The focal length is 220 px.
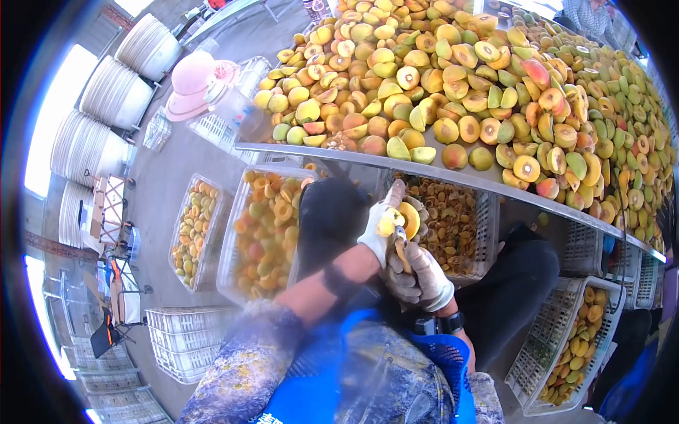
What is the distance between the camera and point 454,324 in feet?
1.030

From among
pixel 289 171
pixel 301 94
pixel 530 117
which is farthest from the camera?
pixel 289 171

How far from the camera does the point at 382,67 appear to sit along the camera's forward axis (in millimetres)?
441

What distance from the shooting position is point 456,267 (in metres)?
0.634

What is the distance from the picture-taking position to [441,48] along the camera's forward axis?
14.52 inches

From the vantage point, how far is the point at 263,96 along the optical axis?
1.669ft

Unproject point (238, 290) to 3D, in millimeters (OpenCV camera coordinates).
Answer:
(-445, 274, 687)

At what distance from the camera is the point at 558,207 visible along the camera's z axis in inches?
11.87

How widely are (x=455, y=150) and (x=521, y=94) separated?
213 millimetres

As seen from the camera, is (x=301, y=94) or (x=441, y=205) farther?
(x=441, y=205)

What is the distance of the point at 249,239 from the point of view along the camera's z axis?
2.394 ft

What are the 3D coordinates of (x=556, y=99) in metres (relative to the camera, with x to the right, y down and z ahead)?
(0.396, -0.233, 0.244)

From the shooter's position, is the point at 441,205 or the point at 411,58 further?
the point at 441,205

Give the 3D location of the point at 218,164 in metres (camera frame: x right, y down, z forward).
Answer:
(-0.940, -0.348, 1.216)

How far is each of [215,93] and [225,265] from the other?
0.613 meters

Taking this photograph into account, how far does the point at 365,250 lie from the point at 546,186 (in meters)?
0.392

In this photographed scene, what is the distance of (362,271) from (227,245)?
63.4 centimetres

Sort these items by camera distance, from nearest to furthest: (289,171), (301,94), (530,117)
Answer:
(530,117)
(301,94)
(289,171)

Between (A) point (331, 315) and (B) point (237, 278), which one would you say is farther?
(B) point (237, 278)

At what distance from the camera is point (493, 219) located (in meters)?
0.502

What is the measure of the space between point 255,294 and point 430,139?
72.0cm

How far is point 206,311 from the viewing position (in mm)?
608

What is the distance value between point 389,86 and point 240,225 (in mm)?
685
